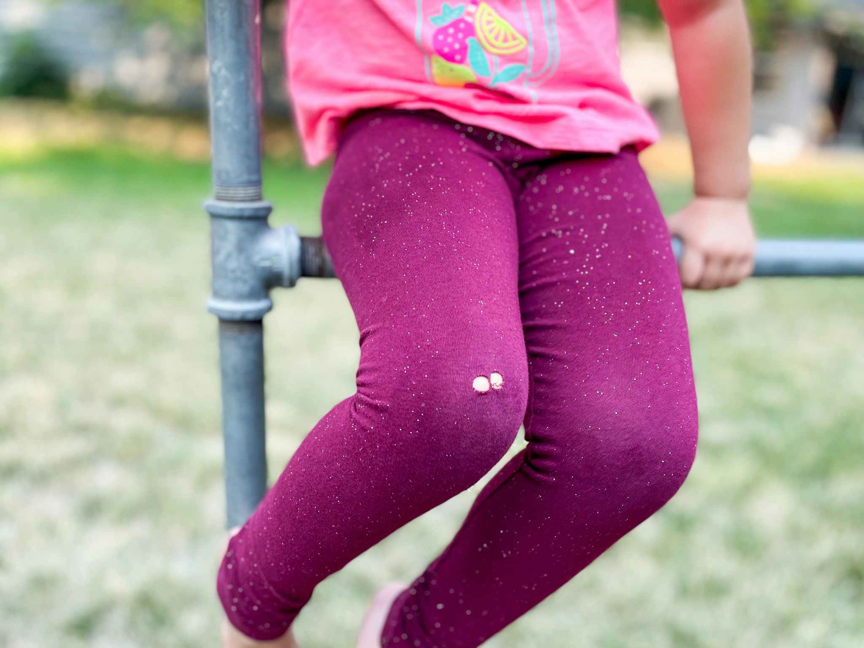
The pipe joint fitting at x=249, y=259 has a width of 2.3 inches.
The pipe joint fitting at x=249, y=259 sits 33.1 inches from the camera.
